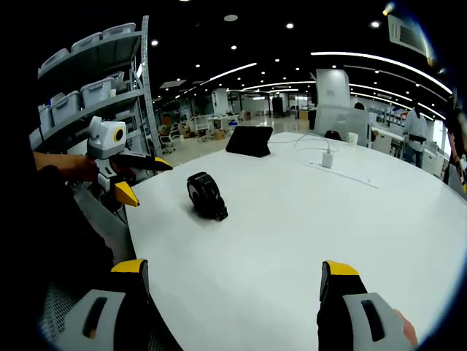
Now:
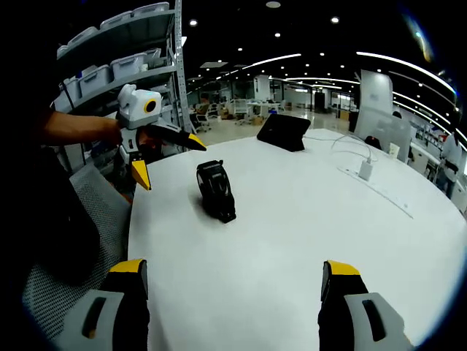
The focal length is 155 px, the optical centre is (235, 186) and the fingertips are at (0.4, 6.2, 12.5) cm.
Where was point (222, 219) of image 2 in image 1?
[217, 217]
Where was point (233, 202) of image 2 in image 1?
[223, 203]
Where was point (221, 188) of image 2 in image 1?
[213, 192]
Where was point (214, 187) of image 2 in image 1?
[207, 192]
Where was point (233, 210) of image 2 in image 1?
[224, 210]
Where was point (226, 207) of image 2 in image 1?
[219, 207]
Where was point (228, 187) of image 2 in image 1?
[218, 192]
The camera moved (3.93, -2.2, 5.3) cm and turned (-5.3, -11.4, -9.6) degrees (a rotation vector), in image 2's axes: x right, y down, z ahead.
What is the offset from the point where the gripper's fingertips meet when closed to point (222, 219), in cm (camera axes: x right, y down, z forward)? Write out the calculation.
In image 1: (217, 217)
Lens distortion: small
Without the rotation = (217, 217) rotated by (5.3, 11.4, 9.6) degrees = (244, 201)
Shift in x = 244 − 222 = 22 px
Pixels from centre = 244 − 235 = 9 px
Depth = (focal length × move right − pixels from centre × move ahead) / shift = (155 × 3.93 − 9 × 5.3) / 22 = (609.15 − 47.7) / 22 = 561.45 / 22 = 25.5 cm
Right of the camera = (x − centre x) × depth / focal length = (222 − 235) × 25.5 / 155 = -2.1 cm
Down from the camera = (y − centre y) × depth / focal length = (219 − 186) × 25.5 / 155 = 5.4 cm
From the fingertips = (right, down, depth) − fingertips = (-2.1, 5.4, 25.5) − (0.4, 6.2, 12.5) = (-2.5, -0.8, 13.0) cm
Between the fingers? no
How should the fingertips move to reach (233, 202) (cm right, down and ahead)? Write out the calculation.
In image 1: (223, 203)
Lens distortion: small
Without the rotation = (223, 203) rotated by (5.3, 11.4, 9.6) degrees = (252, 189)
Shift in x = 252 − 233 = 19 px
Pixels from centre = 252 − 235 = 17 px
Depth = (focal length × move right − pixels from centre × move ahead) / shift = (155 × 3.93 − 17 × 5.3) / 19 = (609.15 − 90.1) / 19 = 519.05 / 19 = 27.3 cm
Right of the camera = (x − centre x) × depth / focal length = (233 − 235) × 27.3 / 155 = -0.4 cm
Down from the camera = (y − centre y) × depth / focal length = (202 − 186) × 27.3 / 155 = 2.8 cm
From the fingertips = (right, down, depth) − fingertips = (-0.4, 2.8, 27.3) − (0.4, 6.2, 12.5) = (-0.8, -3.4, 14.8) cm
Between the fingers? no
